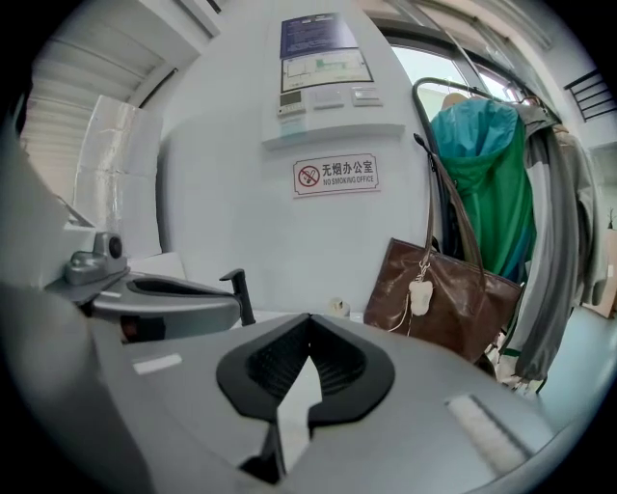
Input: Less than 1000 mm from the camera: is that where the spot at pixel (236,180) is? (yes/no)
Output: Yes
Input: distance camera the spot at pixel (430,156)
(in mm)
Output: 287
Input: Distance from the spot at pixel (430,156) to the spot at pixel (353,280)? (in mm)
Output: 411
Input: Camera distance of the spot at pixel (353,280)? (in mm)
Output: 418
Input: Given 600 mm, is the spot at pixel (313,306) nearer the camera than that? (yes/no)
Output: Yes
Input: What's the camera depth reading for the spot at pixel (217,148)? (in mm)
Output: 434
Input: Measure the straight-line distance from the spot at pixel (313,306) to the spot at pixel (217,148). (in mm)
Output: 667
Input: What's the camera depth reading for the spot at pixel (421,325)? (in mm)
Output: 259
